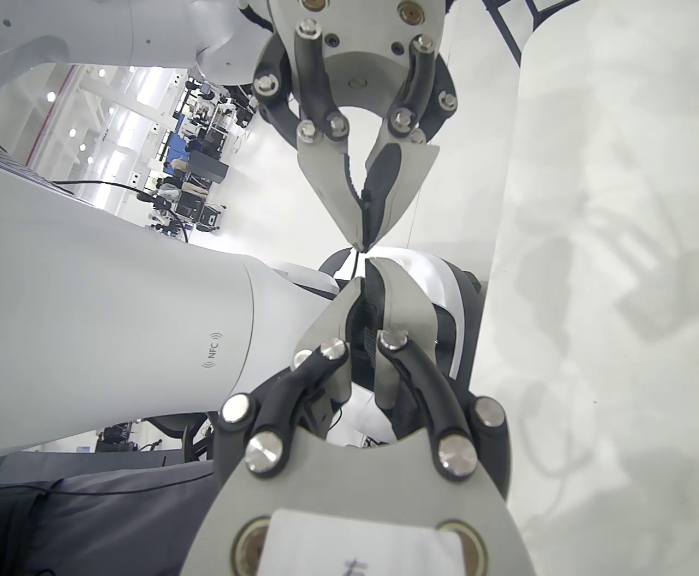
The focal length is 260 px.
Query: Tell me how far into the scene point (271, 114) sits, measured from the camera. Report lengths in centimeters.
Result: 10.1 centimeters or so.
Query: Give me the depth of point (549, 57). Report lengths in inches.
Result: Approximately 10.9 inches.
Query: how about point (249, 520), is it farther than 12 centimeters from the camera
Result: No.
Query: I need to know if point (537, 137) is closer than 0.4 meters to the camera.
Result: Yes.
